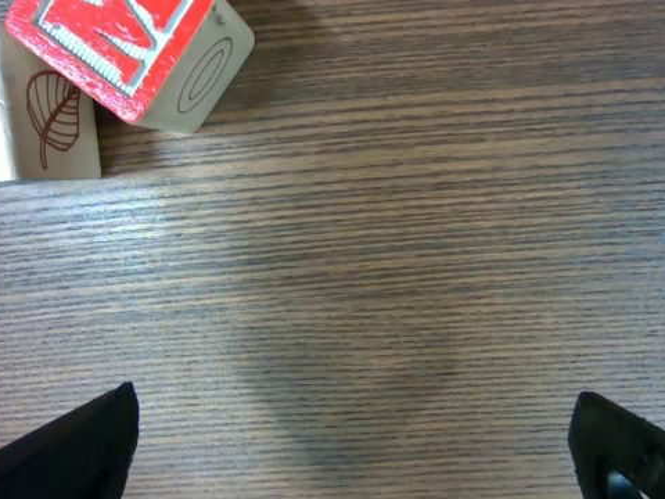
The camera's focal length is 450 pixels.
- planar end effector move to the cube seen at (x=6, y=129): Left: 68 millimetres, up: 56 millimetres
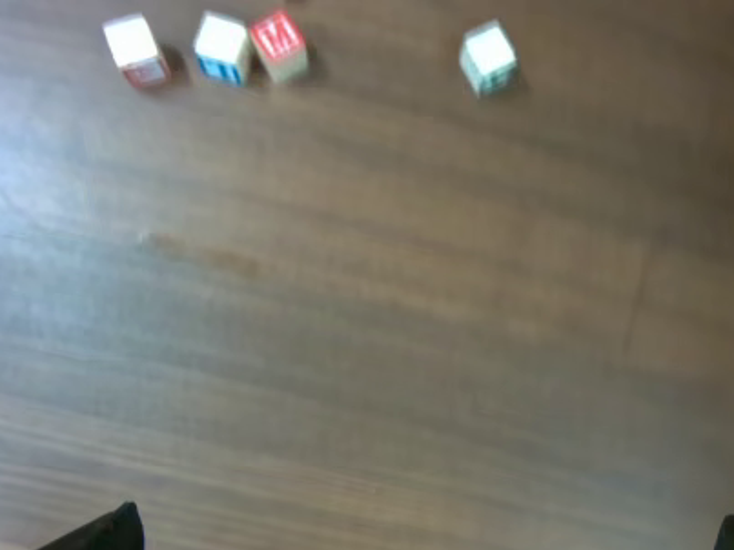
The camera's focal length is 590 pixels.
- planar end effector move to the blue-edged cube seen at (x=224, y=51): Left: 149 millimetres, up: 75 millimetres
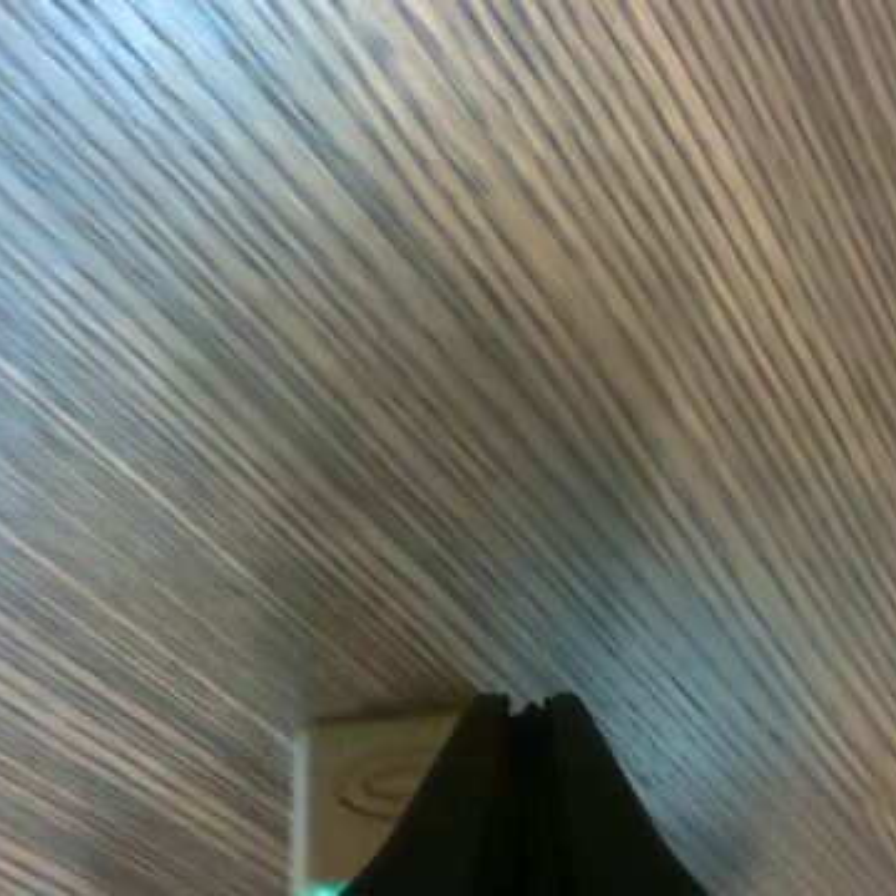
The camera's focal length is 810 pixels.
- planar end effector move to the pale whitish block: Left: 23 millimetres, down: 19 millimetres
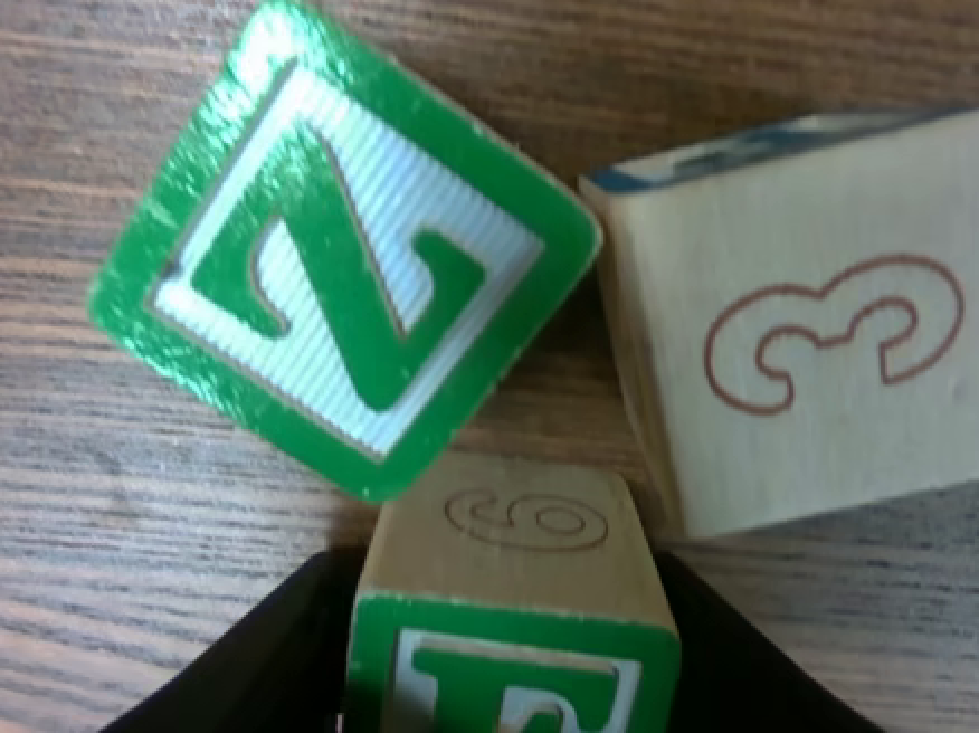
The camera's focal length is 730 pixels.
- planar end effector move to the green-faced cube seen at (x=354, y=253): Left: 10 millimetres, up: 54 millimetres
